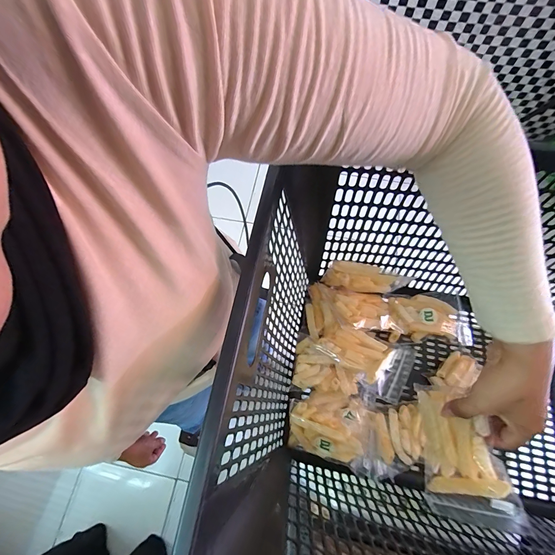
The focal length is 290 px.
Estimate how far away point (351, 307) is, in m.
0.49
